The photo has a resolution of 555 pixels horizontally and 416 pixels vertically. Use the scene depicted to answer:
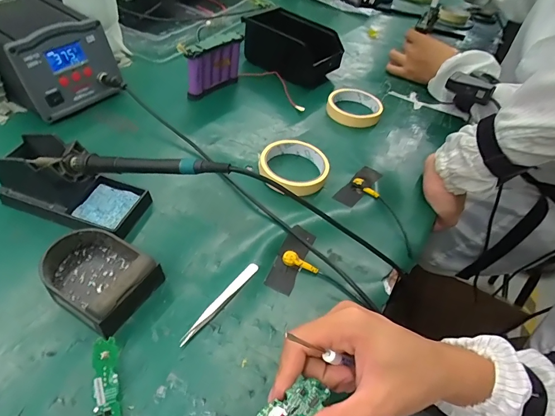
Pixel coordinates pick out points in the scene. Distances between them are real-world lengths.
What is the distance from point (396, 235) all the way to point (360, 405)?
0.25 meters

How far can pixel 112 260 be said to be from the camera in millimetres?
380

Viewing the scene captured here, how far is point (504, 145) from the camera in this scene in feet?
1.32

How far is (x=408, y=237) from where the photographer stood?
1.468 ft

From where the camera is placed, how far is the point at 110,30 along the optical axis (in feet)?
2.03

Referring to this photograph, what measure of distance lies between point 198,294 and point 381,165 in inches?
12.56

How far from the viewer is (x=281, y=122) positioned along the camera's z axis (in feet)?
1.86

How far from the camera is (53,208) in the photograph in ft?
1.31

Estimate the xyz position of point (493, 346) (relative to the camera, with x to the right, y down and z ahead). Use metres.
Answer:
(0.168, 0.108, 0.292)

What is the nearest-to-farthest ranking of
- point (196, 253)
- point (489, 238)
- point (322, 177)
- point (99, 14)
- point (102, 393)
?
point (102, 393) → point (196, 253) → point (322, 177) → point (99, 14) → point (489, 238)

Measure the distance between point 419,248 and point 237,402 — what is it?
269 mm

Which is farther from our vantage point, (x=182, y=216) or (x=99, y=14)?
(x=99, y=14)

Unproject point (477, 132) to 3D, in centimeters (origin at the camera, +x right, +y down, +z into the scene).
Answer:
(23.3, -8.8, 43.8)

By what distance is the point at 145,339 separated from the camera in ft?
1.10

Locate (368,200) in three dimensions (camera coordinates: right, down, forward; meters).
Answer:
(0.116, -0.010, 0.477)

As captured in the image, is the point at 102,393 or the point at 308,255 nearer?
the point at 102,393

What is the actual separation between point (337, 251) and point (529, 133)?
0.23 meters

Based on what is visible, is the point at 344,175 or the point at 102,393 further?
the point at 344,175

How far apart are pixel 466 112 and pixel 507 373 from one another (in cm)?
52.2

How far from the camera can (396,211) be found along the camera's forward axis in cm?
46.6

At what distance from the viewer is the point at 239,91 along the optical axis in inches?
25.82

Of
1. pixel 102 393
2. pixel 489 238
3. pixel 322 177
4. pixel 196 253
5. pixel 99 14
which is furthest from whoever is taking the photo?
pixel 489 238

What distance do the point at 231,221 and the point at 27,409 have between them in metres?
0.25
